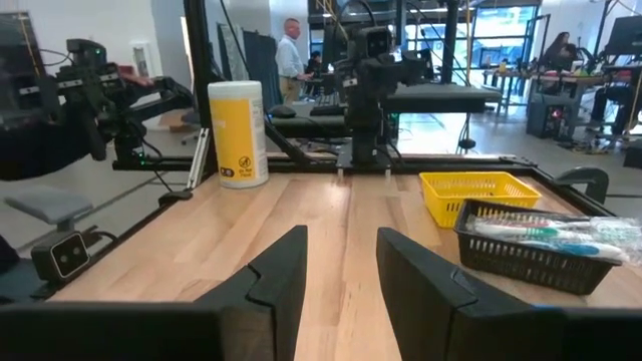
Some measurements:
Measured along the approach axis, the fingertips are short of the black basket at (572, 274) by 187 mm.
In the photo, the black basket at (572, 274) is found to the right of the gripper.
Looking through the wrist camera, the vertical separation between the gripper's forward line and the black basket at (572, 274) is 153 mm down.
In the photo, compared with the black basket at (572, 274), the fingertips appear higher.
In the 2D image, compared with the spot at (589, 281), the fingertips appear higher.
